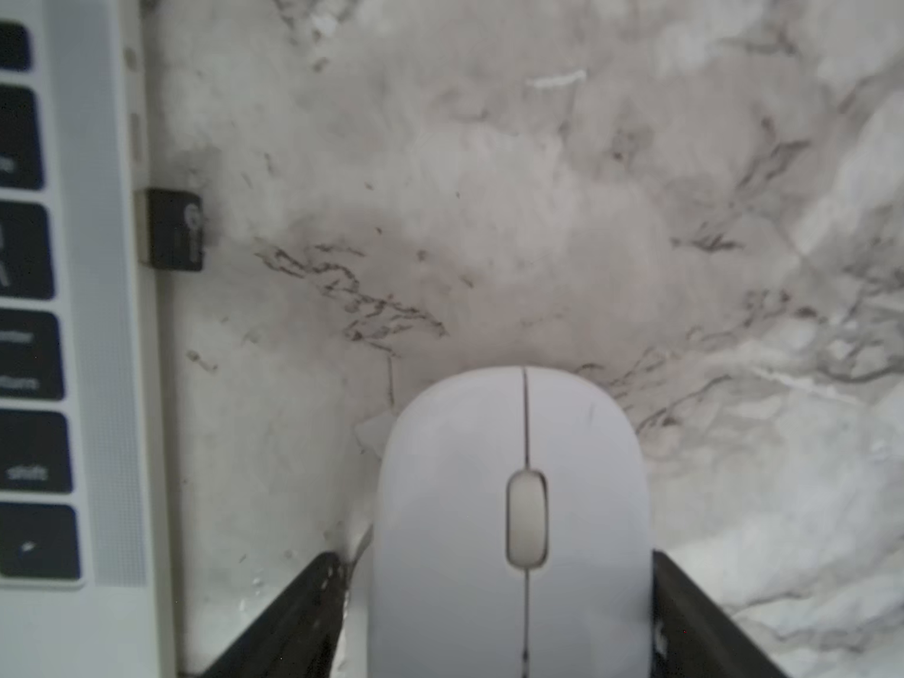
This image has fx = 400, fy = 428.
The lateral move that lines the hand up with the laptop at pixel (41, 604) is 4 inches left.
